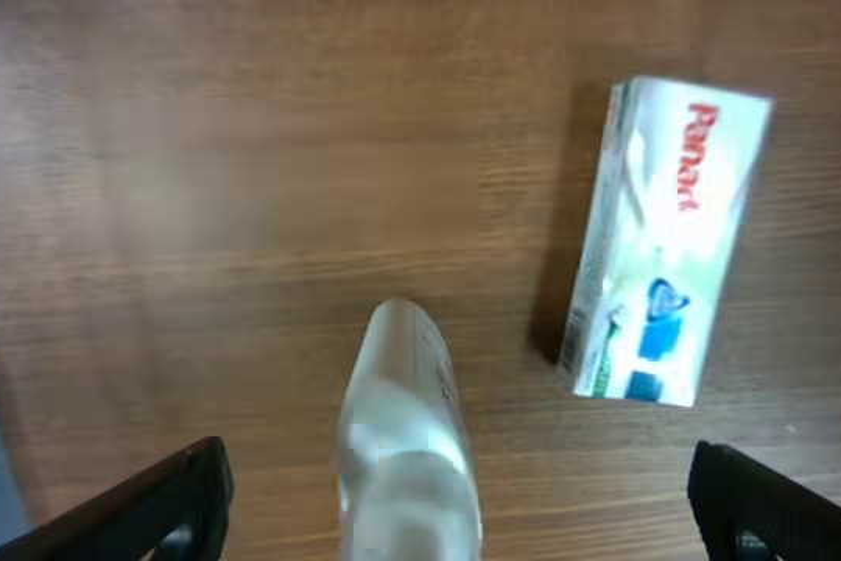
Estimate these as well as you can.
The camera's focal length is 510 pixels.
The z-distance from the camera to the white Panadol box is 18 cm.
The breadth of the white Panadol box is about 5 cm.
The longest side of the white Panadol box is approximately 12 cm.
